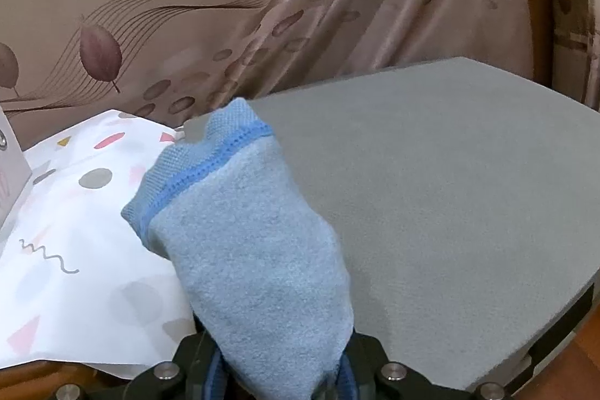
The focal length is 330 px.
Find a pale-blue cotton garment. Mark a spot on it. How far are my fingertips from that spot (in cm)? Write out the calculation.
Where the fingertips would meet: at (281, 308), depth ≈ 12.9 cm
Pale-blue cotton garment: at (219, 206), depth ≈ 8.6 cm
Ahead = object depth - fingertip depth = 8.6 - 12.9 = -4.3 cm
Right of the fingertips ≈ -1.6 cm
Down from the fingertips ≈ -3.9 cm
Distance = sqrt(ahead^2 + right^2 + down^2) = sqrt((-4.3)^2 + (-1.6)^2 + (-3.9)^2) = 6.0 cm
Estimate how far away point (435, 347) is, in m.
0.125
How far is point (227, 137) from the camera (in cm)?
9.0
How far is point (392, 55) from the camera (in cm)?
45.8
